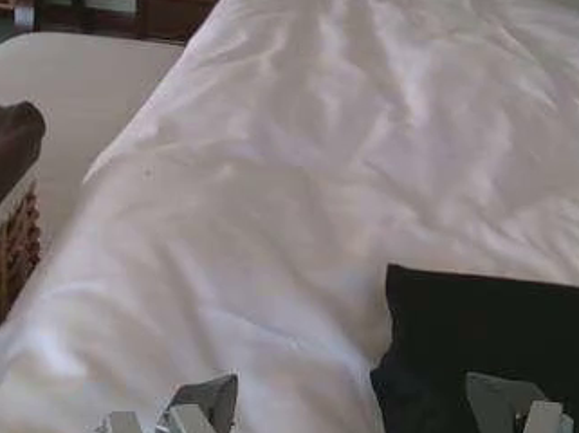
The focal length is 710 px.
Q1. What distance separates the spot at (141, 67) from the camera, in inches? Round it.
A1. 56 inches.

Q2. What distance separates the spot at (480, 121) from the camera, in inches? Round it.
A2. 28 inches.

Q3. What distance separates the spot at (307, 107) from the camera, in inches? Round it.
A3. 27 inches.

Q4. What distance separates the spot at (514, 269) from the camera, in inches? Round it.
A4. 18 inches.

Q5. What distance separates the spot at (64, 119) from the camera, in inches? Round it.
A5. 43 inches.

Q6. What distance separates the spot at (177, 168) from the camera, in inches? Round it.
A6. 19 inches.

